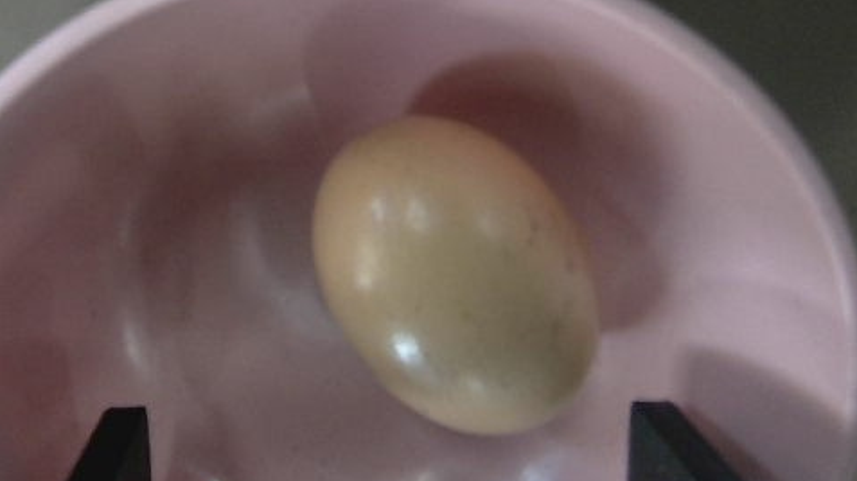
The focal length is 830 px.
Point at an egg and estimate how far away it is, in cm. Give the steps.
Position in the image: (455, 284)
Edge pixels: (359, 138), (556, 413)
Size in the image = sqrt((556 - 359)**2 + (413 - 138)**2) = 338 px
Actual size ~ 5.4 cm
Distance from the camera = focal length * actual size / size in the image = 830 * 5.4 / 338 = 13.3 cm
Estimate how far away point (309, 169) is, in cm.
15.6
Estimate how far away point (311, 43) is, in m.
0.128
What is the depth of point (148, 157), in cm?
14.2
